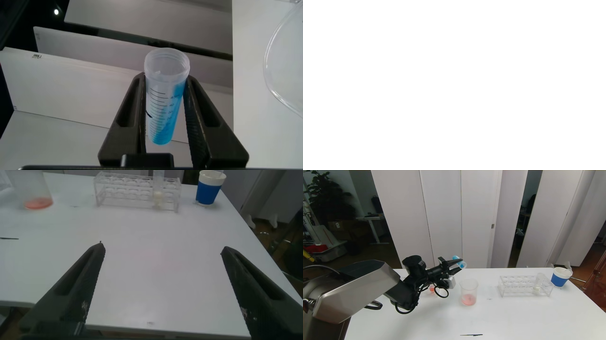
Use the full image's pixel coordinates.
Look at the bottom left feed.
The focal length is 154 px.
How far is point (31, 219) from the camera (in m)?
0.384
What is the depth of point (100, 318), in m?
0.220
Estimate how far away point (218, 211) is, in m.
0.473
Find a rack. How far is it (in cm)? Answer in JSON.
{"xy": [132, 187], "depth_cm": 43.6}
